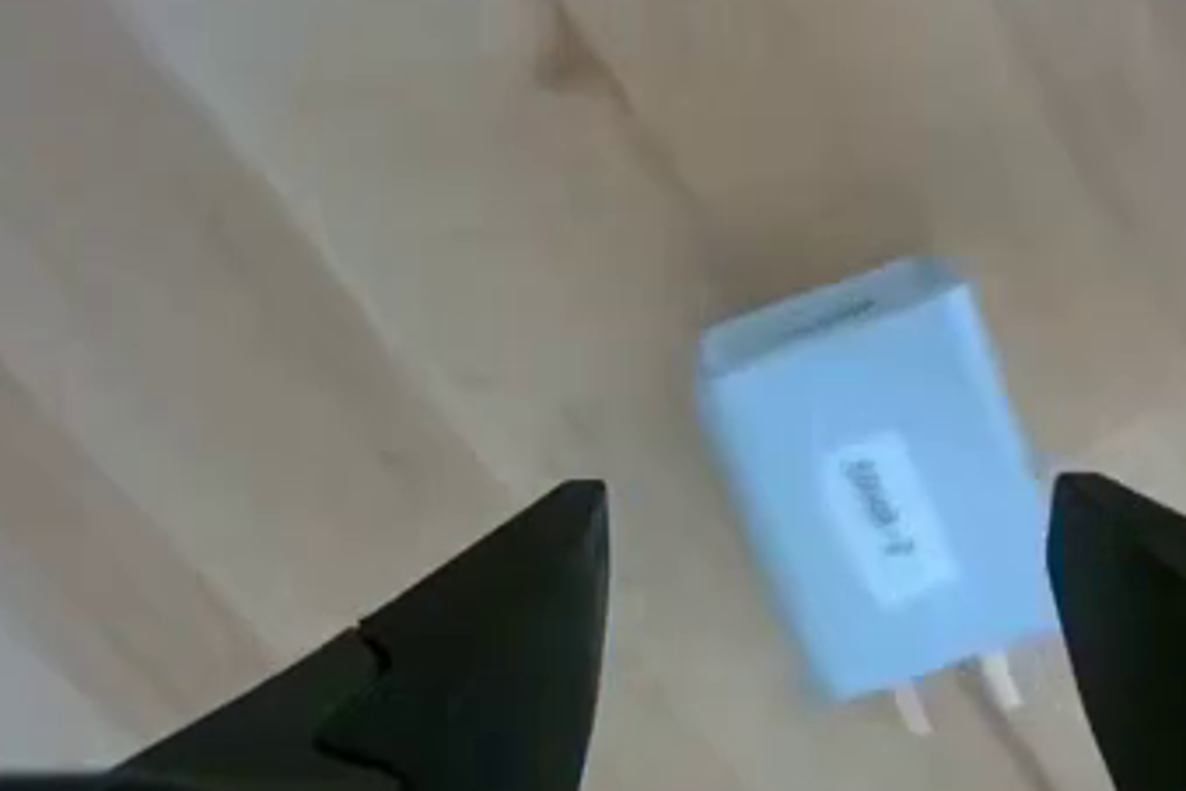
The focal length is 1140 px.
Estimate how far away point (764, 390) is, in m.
0.134
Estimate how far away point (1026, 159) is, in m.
0.150
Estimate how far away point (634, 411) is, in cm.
15.8
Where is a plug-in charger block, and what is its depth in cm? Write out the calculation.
Location: (862, 421)
Edges: (754, 552), (1028, 456)
Apparent size = sqrt((1028 - 754)**2 + (552 - 456)**2) = 290 px
Real size ~ 3.5 cm
Distance = focal length * real size / apparent size = 1140 * 3.5 / 290 = 13.8 cm
